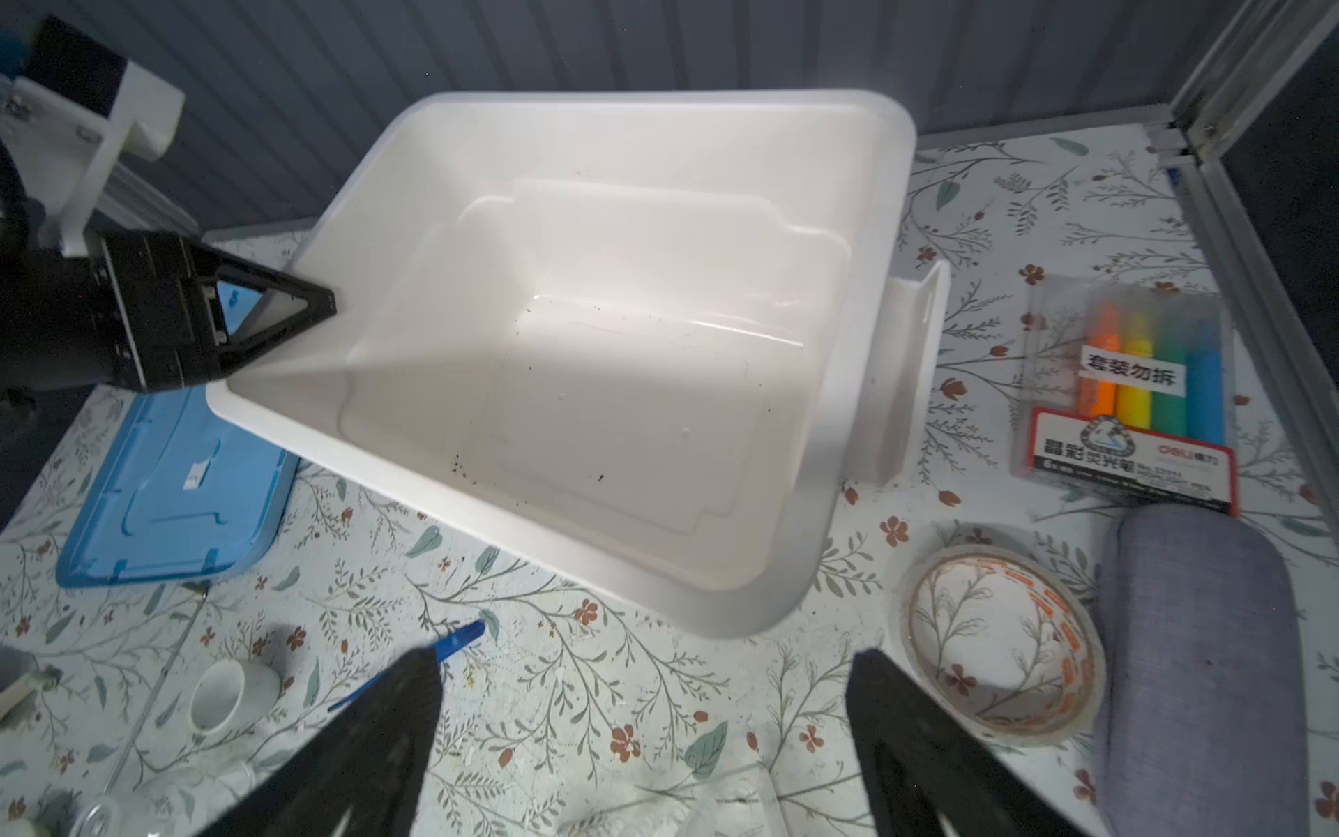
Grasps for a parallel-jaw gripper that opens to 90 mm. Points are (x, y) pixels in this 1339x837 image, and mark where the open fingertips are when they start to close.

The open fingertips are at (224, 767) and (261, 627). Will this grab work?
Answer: Yes

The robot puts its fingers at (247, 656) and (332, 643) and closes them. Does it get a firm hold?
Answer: No

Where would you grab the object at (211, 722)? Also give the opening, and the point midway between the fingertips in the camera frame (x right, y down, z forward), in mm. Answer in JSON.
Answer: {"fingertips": [[240, 747], [268, 642]], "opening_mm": 64, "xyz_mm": [-292, 201, 351]}

